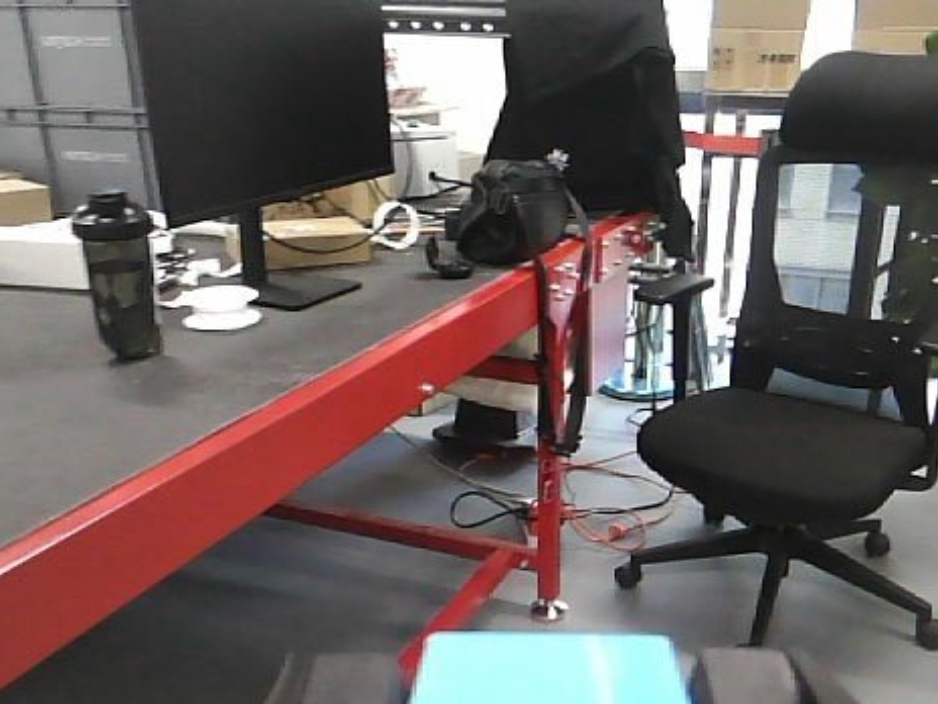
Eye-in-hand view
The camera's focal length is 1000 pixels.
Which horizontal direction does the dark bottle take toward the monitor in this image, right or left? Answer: right
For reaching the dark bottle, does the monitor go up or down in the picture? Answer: down
